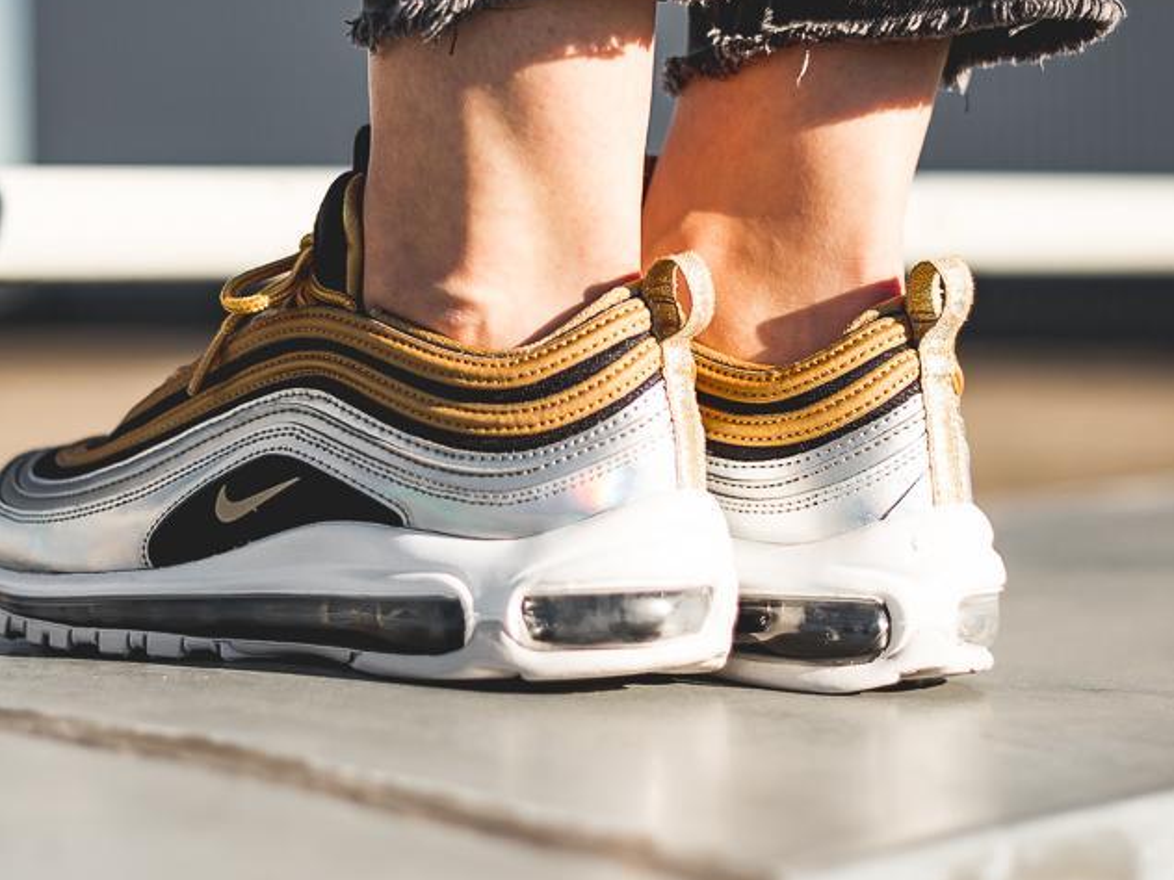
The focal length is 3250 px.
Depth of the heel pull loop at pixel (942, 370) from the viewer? 94.0 cm
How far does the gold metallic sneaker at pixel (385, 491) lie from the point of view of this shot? 92.0 cm
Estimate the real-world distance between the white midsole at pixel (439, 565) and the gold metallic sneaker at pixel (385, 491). 2.9 cm
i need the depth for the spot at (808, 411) 93.8 cm
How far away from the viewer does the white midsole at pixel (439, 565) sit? 90.5 cm
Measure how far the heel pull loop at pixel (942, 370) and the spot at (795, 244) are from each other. 5.9 cm
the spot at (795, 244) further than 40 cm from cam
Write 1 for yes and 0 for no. 1
